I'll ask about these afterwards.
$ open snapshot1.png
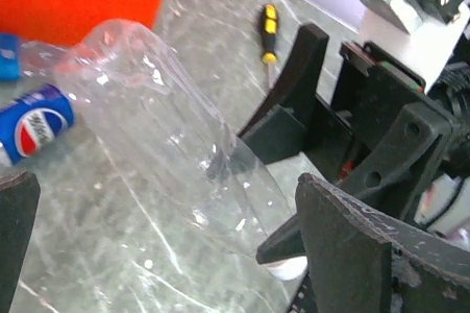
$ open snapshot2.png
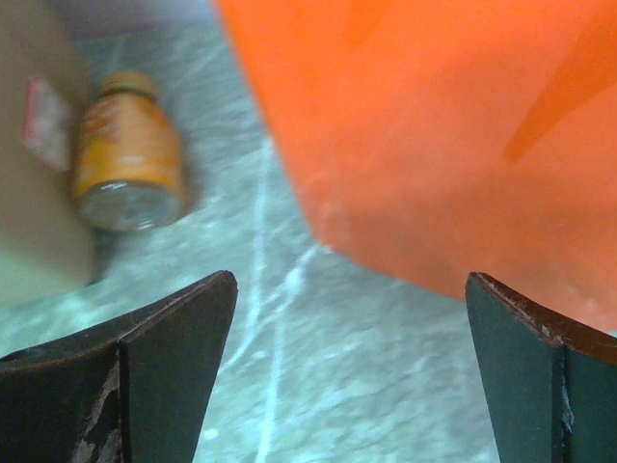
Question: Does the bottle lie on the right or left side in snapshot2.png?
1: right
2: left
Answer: 2

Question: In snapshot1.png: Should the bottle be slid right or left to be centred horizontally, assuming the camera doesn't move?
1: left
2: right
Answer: 2

